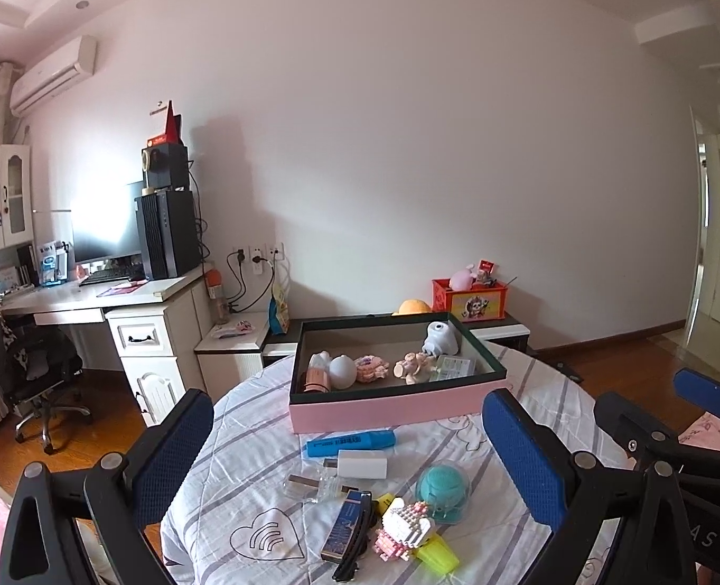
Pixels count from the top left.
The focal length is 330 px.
1. Give me the depth of the surface at column 607, row 398. I need it in cm.
11.4 cm.
2. depth check: the surface at column 360, row 181 vs the surface at column 384, row 401, which is farther
The surface at column 360, row 181.
3. Taking the surface at column 363, row 498 as the closer one, how much farther is the surface at column 294, row 465, in cm?
6.5 cm.
4. The surface at column 300, row 147 further away than the surface at column 280, row 521? Answer yes or no.
Yes.
